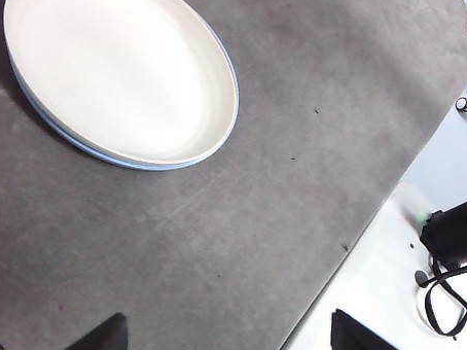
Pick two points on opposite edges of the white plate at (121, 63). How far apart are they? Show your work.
Actual size ≈ 19.7 cm
Edge pixels: (13, 66), (231, 66)
Apparent size = 231 - 13 = 218 px
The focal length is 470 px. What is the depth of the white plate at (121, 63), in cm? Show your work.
Depth = focal length × actual size / apparent size = 470 × 19.7 / 218 = 42.5 cm
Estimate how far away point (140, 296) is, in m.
0.353
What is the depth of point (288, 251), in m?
0.438
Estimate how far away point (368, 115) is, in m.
0.574
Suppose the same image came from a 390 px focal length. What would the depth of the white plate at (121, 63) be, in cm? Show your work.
Depth = focal length × actual size / apparent size = 390 × 19.7 / 218 = 35.2 cm
